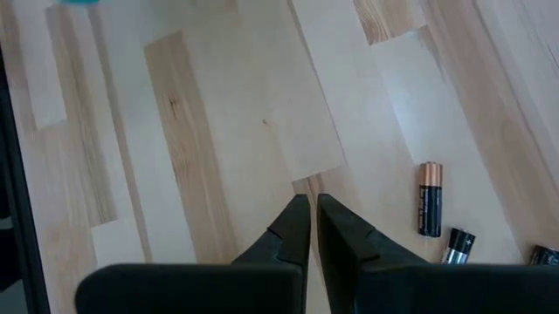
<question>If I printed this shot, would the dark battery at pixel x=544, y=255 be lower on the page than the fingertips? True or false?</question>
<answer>true</answer>
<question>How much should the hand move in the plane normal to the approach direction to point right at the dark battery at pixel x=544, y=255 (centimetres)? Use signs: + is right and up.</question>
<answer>15.1, -6.0</answer>
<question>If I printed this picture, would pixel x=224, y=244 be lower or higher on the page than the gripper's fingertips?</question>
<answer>lower</answer>
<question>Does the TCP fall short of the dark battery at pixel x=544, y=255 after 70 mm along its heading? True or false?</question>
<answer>false</answer>
